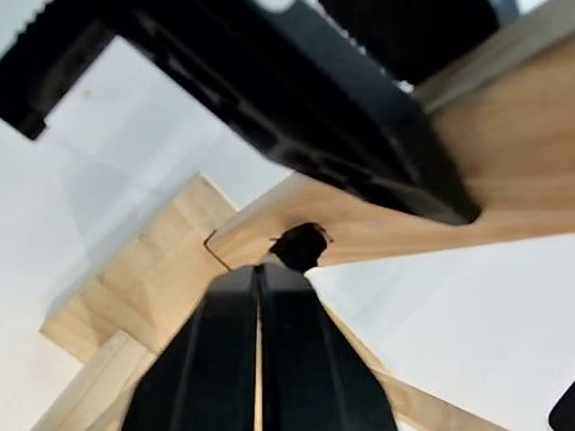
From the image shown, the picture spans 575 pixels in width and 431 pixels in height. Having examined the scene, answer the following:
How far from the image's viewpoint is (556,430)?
40.9 cm

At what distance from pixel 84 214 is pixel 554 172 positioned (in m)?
0.23

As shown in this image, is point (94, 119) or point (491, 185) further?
point (94, 119)

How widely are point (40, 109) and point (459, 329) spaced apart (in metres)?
0.35

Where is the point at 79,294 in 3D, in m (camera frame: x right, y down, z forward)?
(-0.129, 0.049, 0.229)

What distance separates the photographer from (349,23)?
11.9 cm

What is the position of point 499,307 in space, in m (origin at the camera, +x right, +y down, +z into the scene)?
(0.187, 0.083, 0.362)

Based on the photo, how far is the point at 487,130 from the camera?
0.08 meters

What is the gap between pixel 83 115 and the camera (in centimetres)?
22.7

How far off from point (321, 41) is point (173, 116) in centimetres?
18.7

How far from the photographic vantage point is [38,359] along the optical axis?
22.3cm

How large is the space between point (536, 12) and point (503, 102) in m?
0.02

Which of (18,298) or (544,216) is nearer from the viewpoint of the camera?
(544,216)

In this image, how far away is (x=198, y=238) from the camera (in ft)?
0.82

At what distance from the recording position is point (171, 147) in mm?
246

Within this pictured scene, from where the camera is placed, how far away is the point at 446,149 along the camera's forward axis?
0.282ft

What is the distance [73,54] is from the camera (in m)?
0.10

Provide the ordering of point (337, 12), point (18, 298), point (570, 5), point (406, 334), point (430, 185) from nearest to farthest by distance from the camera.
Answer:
point (570, 5) → point (430, 185) → point (337, 12) → point (18, 298) → point (406, 334)

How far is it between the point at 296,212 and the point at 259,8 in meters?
0.07

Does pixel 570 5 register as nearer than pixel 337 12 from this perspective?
Yes

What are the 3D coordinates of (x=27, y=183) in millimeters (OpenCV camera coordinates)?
(-150, -19, 217)

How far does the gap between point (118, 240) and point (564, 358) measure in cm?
43.1

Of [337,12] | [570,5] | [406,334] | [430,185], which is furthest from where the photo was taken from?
[406,334]
